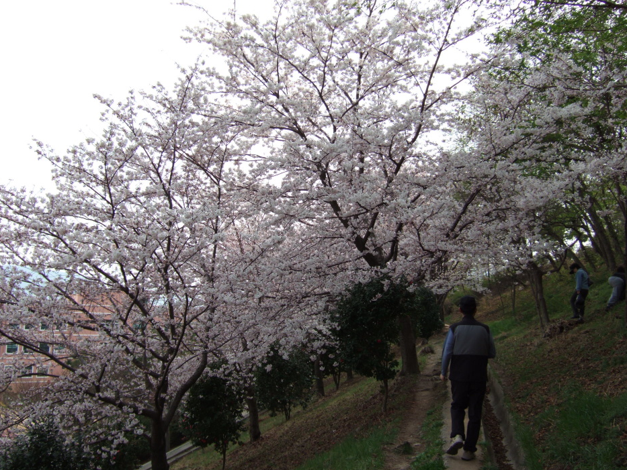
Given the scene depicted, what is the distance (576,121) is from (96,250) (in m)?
8.15

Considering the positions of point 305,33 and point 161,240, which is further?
point 305,33

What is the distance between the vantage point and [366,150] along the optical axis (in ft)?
26.4

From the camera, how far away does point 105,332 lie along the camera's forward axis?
660cm

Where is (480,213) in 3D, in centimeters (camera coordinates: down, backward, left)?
(-38, -815, -303)

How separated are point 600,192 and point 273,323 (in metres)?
8.91

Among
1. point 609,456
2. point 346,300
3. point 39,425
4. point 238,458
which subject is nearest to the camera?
point 609,456

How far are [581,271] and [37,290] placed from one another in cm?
1035

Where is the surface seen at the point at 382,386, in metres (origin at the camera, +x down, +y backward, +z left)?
(3.07, -9.07, -1.40)

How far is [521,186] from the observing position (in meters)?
7.68

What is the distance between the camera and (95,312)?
286 inches

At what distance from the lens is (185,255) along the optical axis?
6988 mm

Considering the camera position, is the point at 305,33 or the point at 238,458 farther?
the point at 238,458

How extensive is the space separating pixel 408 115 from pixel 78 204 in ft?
18.4

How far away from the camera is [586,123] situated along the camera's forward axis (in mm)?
8156

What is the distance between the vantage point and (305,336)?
8657 millimetres

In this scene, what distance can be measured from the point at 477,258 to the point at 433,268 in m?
0.85

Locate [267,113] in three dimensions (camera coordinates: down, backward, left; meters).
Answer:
(-2.45, -9.04, 0.94)

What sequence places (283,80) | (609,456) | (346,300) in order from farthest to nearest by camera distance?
(283,80), (346,300), (609,456)

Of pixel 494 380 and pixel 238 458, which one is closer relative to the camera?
pixel 494 380

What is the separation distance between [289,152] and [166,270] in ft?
9.29

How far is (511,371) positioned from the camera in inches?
325

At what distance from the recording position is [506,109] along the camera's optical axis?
848cm
